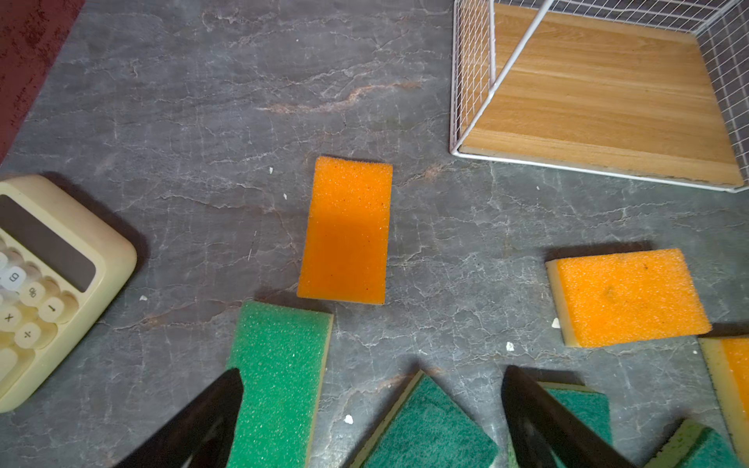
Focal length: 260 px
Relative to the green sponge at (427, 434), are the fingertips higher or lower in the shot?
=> higher
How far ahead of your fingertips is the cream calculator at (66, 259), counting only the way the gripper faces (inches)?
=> about 4.4 inches
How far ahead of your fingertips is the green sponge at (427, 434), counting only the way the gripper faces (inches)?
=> about 1.8 inches
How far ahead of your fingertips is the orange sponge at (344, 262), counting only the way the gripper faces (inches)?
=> about 4.8 inches
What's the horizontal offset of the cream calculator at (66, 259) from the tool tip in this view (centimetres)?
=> 22.8 centimetres to the left
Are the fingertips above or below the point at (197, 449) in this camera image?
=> above
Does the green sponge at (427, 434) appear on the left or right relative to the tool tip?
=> right
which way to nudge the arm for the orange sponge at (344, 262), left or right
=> left
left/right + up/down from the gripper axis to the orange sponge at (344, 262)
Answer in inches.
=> 0.8 inches to the left, 1.2 inches down
